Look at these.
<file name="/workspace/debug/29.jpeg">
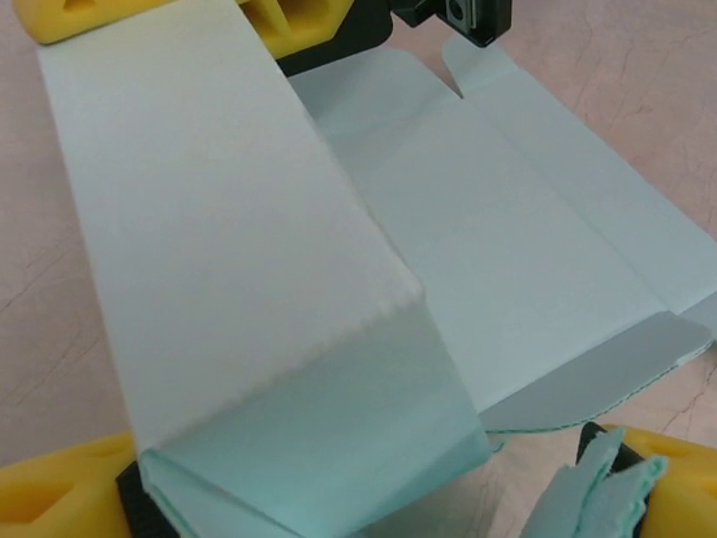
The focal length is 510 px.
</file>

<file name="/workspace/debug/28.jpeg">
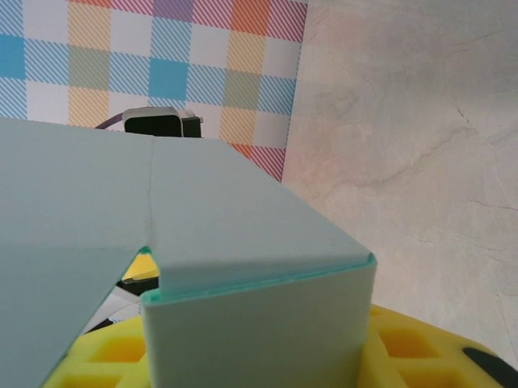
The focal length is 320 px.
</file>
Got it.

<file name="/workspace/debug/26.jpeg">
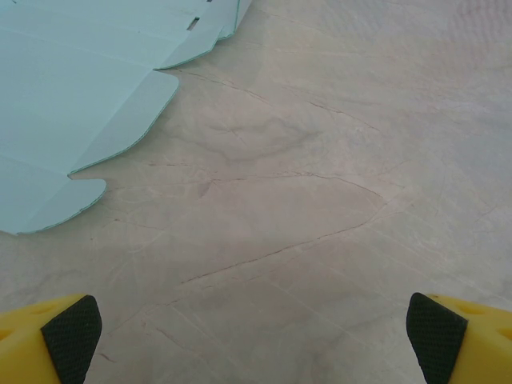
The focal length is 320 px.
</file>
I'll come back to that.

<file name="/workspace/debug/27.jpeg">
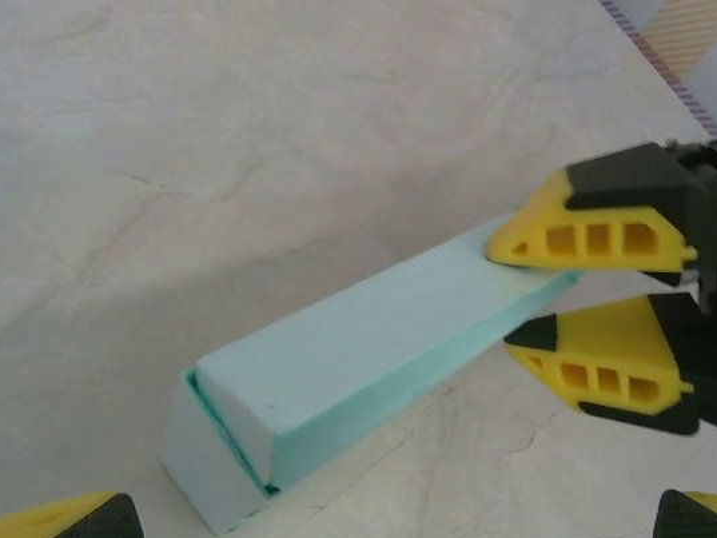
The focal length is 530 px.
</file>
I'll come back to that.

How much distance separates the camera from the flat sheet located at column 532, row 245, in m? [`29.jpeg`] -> 0.213
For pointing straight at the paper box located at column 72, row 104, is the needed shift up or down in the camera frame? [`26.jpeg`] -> up
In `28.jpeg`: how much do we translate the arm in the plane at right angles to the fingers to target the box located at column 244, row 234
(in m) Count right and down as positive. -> [-0.004, -0.038]
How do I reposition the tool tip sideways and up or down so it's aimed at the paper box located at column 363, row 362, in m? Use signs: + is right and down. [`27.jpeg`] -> [-0.009, -0.001]
